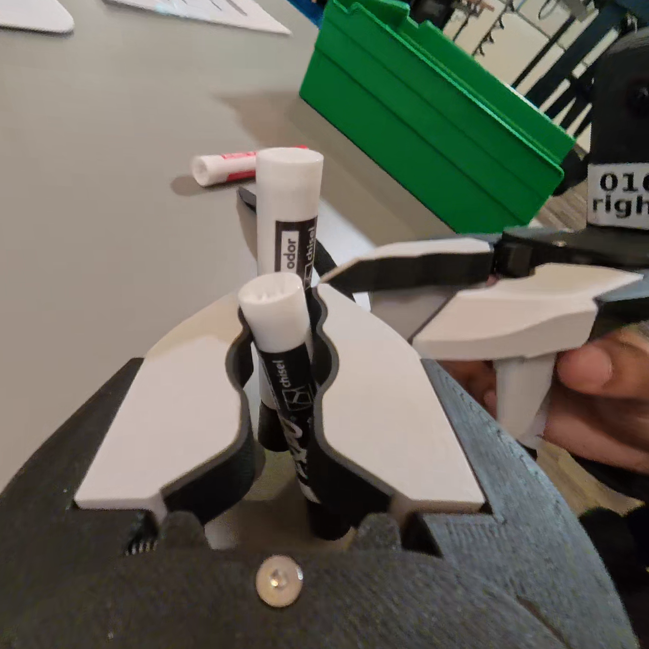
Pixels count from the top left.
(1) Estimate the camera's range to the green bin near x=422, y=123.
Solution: 15.3 inches
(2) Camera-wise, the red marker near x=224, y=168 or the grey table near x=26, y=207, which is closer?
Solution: the grey table
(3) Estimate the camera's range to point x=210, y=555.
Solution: 2.0 inches
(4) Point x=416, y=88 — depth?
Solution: 14.6 inches
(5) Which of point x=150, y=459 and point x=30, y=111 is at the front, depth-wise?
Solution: point x=150, y=459
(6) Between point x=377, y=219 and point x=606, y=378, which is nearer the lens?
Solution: point x=606, y=378
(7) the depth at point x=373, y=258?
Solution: 6.7 inches
